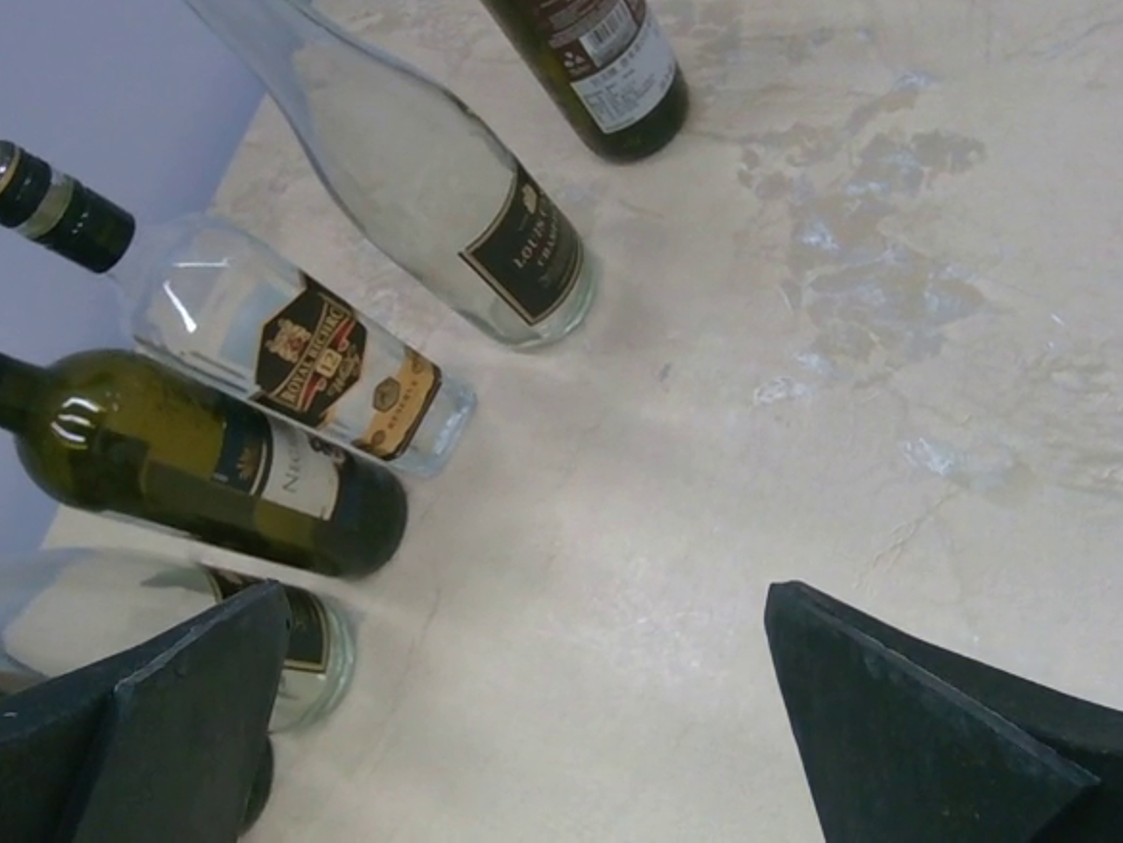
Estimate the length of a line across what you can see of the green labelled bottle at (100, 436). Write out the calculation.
True span ≈ 7.0 cm
Edges: (81, 508), (124, 353)
Apparent span = √((124 − 81)² + (508 − 353)²) = 161 px
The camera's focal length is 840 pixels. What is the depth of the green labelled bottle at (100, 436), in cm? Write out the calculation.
Distance from the camera = focal length × true span ÷ apparent span = 840 × 7.0 ÷ 161 = 36.5 cm
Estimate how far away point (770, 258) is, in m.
0.451
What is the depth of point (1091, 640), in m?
0.324
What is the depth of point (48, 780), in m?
0.074
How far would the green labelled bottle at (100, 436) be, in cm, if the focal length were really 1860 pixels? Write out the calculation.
Distance from the camera = focal length × true span ÷ apparent span = 1860 × 7.0 ÷ 161 = 80.9 cm
